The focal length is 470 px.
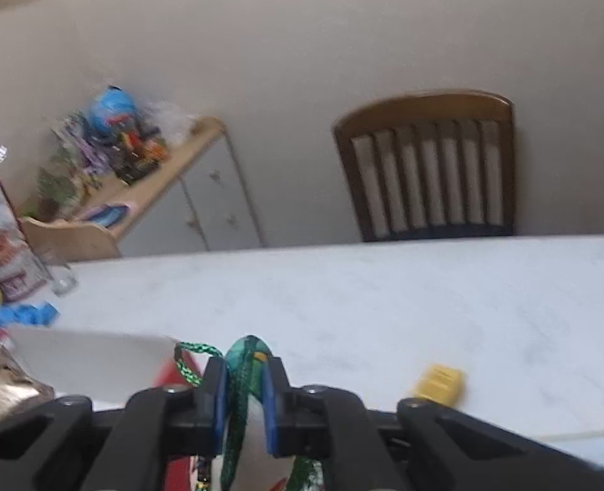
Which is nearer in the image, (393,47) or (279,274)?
(279,274)

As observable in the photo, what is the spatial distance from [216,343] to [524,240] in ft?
1.334

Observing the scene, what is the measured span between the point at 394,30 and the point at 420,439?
1.152 metres

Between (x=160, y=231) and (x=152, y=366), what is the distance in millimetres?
584

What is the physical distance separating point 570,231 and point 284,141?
0.875 metres

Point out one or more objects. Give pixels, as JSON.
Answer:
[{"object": "green-haired character plush charm", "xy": [238, 421]}]

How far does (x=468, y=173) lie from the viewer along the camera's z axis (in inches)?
46.06

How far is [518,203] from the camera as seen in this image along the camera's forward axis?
122.5 cm

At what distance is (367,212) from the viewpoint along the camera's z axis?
4.050ft

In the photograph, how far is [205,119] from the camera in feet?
4.229

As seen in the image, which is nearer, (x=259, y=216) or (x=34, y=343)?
(x=34, y=343)

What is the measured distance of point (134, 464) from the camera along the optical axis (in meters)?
0.062

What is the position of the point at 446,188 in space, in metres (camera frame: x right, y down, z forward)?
(0.384, -0.150, 1.199)

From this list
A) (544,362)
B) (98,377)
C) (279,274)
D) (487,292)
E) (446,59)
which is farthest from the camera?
(446,59)

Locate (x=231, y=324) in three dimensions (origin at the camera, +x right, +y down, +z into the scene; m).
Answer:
(-0.085, 0.097, 0.564)

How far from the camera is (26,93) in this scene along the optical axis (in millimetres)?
1014

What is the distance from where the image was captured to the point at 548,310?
1.477 feet

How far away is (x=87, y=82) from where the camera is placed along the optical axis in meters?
1.234
